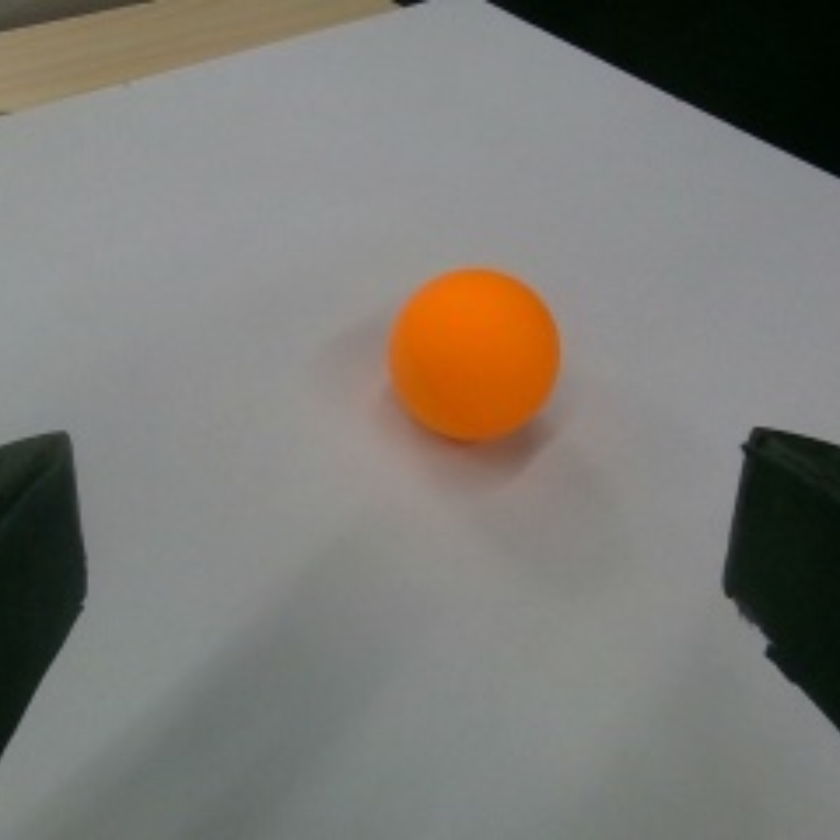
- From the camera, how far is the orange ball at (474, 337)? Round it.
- 17 centimeters
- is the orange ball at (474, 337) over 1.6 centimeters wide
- Yes
